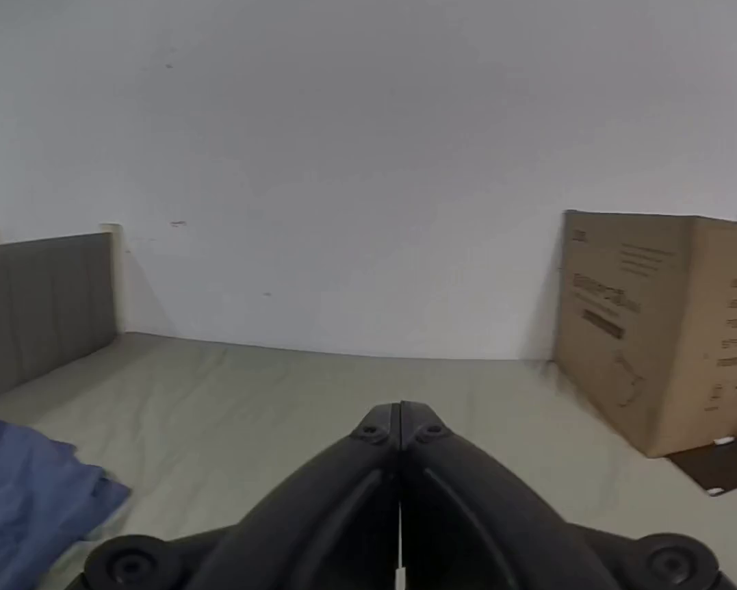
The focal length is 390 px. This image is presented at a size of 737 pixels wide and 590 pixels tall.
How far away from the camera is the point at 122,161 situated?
1.15 m

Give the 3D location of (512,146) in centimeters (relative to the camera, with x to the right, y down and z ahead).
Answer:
(44.7, -45.4, 108.7)

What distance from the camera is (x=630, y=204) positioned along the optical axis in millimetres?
1098

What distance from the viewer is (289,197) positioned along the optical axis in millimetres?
1157

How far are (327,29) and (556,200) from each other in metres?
0.92

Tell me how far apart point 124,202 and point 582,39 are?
1.69 m

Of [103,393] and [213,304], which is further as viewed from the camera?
[213,304]

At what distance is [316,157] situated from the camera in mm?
1126

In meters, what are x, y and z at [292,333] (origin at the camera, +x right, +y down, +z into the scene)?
(-0.246, 0.127, 1.248)

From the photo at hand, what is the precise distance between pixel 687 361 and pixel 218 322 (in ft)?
4.27

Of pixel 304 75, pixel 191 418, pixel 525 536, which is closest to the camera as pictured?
pixel 525 536

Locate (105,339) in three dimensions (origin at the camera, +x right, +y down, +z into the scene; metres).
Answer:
(-0.893, 0.174, 1.134)

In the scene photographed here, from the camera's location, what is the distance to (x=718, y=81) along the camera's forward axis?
3.116 ft

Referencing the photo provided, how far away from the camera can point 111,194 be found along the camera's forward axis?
1178 mm

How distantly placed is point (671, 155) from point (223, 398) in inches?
63.57

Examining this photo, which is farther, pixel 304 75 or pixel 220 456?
pixel 304 75

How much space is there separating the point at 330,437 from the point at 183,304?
30.69 inches

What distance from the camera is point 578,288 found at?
103.4 cm

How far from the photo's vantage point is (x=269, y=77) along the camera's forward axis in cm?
107.6

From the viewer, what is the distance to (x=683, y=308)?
56.8 cm

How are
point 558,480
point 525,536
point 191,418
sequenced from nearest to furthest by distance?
point 525,536
point 558,480
point 191,418

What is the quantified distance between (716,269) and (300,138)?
1.14 meters

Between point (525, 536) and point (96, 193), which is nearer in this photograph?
point (525, 536)
